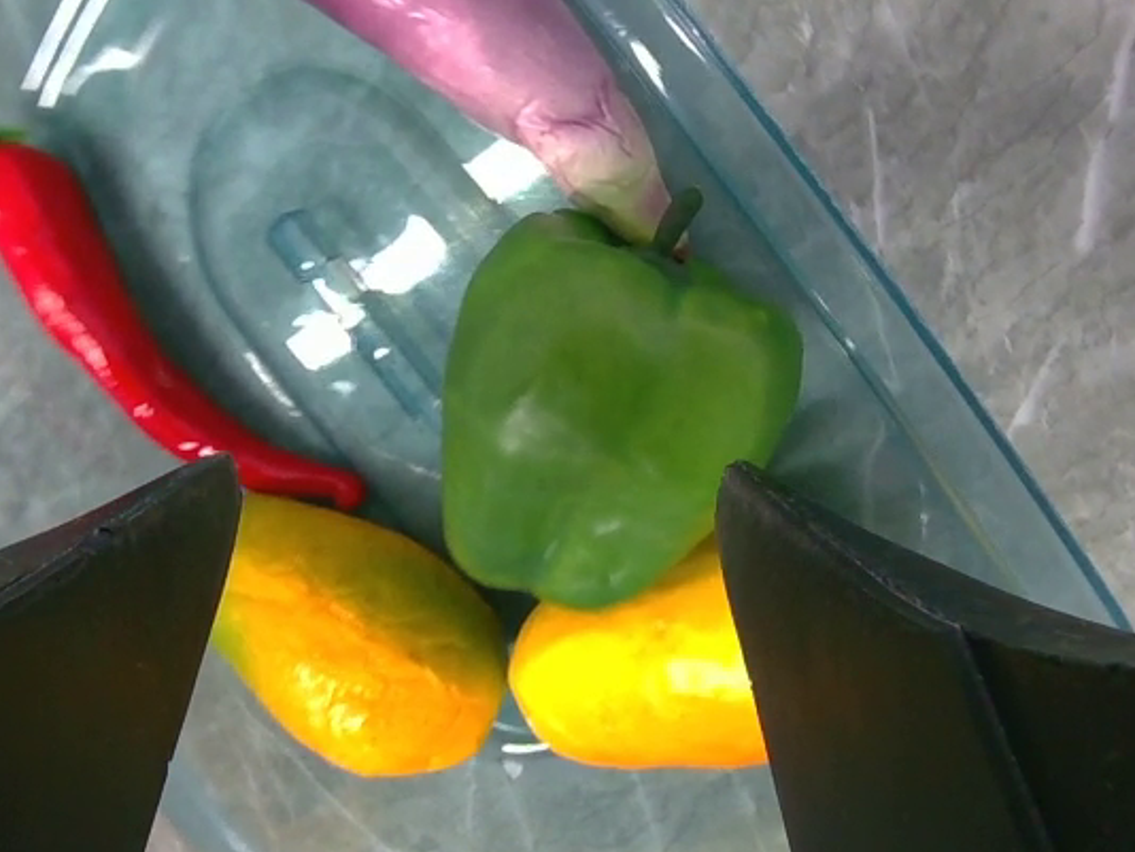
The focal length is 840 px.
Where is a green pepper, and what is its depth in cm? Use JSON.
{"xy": [615, 372], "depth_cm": 15.8}
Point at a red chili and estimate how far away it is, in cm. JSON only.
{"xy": [28, 200], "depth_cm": 25.5}
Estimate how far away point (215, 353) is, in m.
0.286
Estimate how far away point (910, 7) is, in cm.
18.4
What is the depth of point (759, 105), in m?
0.201
